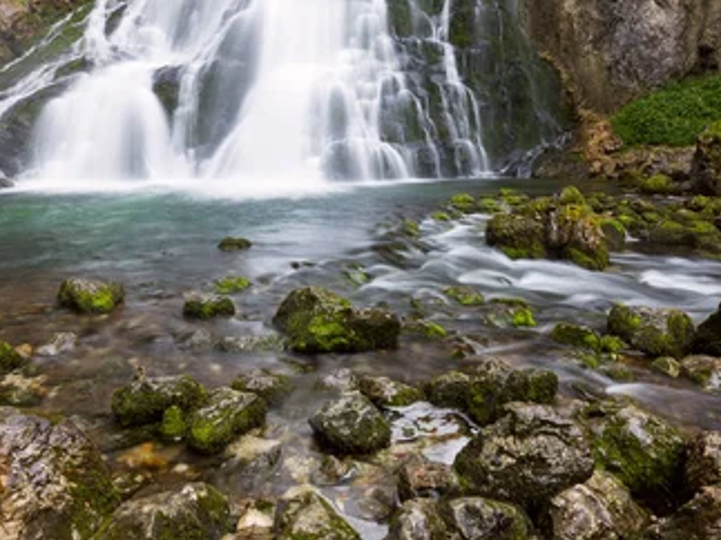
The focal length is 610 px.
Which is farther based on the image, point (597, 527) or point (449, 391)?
point (449, 391)

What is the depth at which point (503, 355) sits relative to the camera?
19.3ft

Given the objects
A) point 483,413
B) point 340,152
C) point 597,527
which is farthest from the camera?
point 340,152

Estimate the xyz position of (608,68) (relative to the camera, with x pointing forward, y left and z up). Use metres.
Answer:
(24.34, -10.22, 8.31)

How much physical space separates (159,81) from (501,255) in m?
16.7

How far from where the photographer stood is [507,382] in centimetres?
457

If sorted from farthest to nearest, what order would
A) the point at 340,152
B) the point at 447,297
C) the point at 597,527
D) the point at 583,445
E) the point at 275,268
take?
the point at 340,152 > the point at 275,268 > the point at 447,297 > the point at 583,445 > the point at 597,527

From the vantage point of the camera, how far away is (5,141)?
20.3 m

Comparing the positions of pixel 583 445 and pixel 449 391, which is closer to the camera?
pixel 583 445

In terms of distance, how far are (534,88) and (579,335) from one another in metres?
20.2

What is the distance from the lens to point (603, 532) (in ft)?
9.44

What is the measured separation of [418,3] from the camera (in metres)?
25.4

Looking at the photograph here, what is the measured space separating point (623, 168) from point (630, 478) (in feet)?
57.6

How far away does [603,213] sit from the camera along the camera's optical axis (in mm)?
12453

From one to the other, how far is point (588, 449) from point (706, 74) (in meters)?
24.4

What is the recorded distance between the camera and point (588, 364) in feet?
17.9

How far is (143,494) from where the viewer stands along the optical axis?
12.2 feet

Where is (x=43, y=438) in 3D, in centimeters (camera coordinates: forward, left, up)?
(333, 164, -87)

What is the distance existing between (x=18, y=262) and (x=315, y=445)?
7658mm

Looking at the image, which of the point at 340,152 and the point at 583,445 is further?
the point at 340,152

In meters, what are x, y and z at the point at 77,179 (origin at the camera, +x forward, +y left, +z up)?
(20.24, 9.04, 2.93)

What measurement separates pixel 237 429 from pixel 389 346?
2053mm

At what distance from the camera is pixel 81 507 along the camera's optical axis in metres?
3.23
